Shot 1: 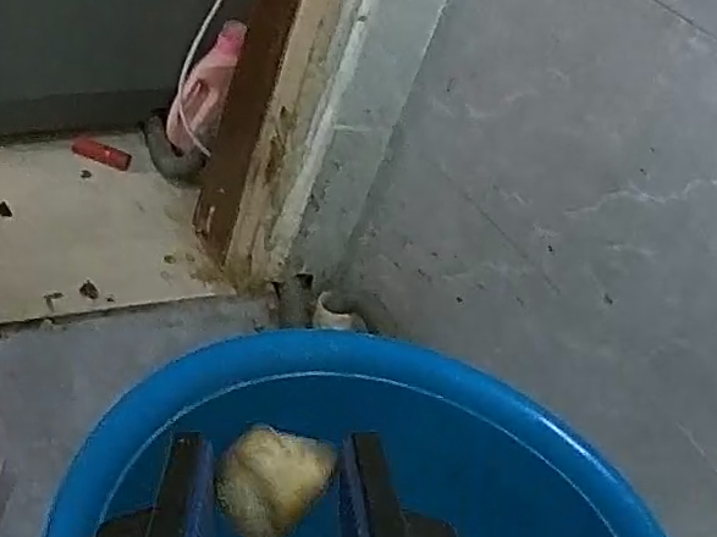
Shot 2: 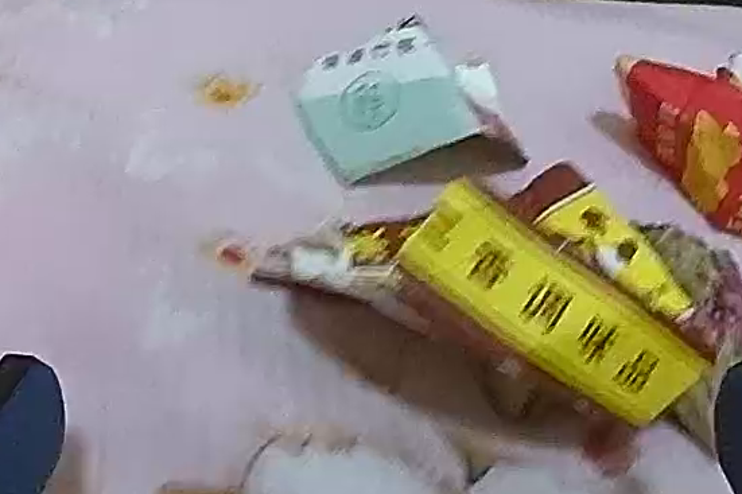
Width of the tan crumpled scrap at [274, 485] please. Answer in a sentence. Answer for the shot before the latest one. A grasp on the tan crumpled scrap at [274, 485] requires a jaw opening of about 1.7 cm.
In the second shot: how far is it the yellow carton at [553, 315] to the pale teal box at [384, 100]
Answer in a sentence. The actual distance between the yellow carton at [553, 315] and the pale teal box at [384, 100] is close to 8.0 cm.
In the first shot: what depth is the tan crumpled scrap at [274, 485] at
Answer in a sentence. In camera coordinates, the tan crumpled scrap at [274, 485] has a depth of 12.0 cm.
